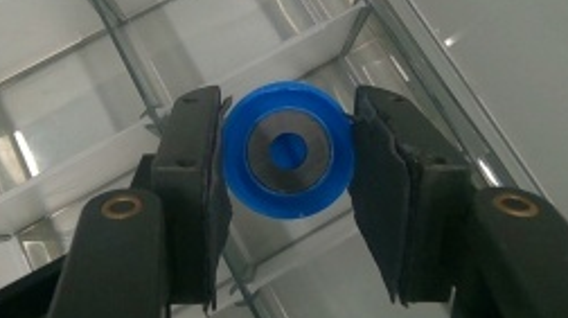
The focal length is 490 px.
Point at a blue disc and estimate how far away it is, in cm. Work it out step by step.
Pixel: (287, 129)
Edge pixels: (287, 82), (287, 217)
Span in pixels = 217 - 82 = 135 px
Actual span: about 2.6 cm
Depth = focal length * actual span / span in pixels = 490 * 2.6 / 135 = 9.4 cm
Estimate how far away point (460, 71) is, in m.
0.164
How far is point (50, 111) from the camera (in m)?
0.167
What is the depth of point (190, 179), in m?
0.067
